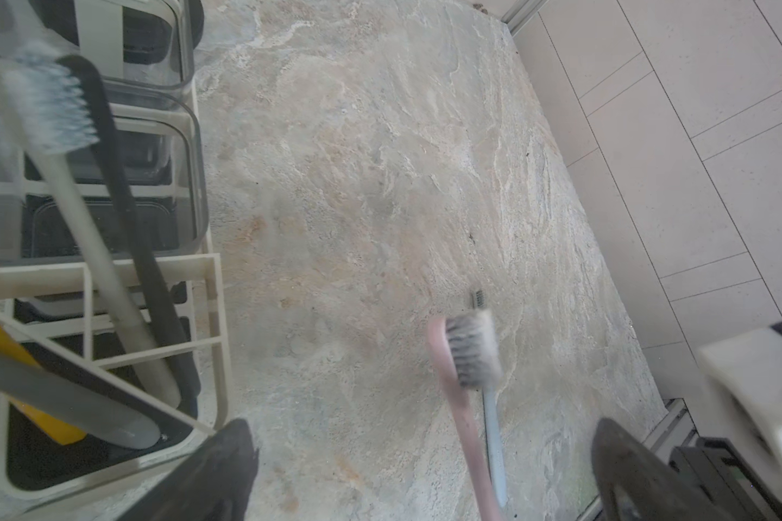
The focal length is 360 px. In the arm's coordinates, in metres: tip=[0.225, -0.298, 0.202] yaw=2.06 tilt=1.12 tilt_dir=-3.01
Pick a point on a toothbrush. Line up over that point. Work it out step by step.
Toothbrush: at (31, 90)
Where the gripper would land: (243, 443)
Error right in the image: about -0.102 m
Error up in the image: about 0.061 m
Image right, in the arm's axes = (cos(yaw), sin(yaw)) = (cos(2.06), sin(2.06)) = (-0.470, 0.883)
Image up, in the arm's axes = (-sin(yaw), cos(yaw)) = (-0.883, -0.470)
Move = error right * image right + error up * image up = -0.102 * (-0.470, 0.883) + 0.061 * (-0.883, -0.470) = (-0.006, -0.119) m
Goal = tip + move = (0.225, -0.298) + (-0.006, -0.119) = (0.219, -0.417) m
Distance to move = sqrt((-0.006)^2 + (-0.119)^2) = 0.119 m
Already lined up (within 0.02 m)? 0.119 >= 0.02, so no
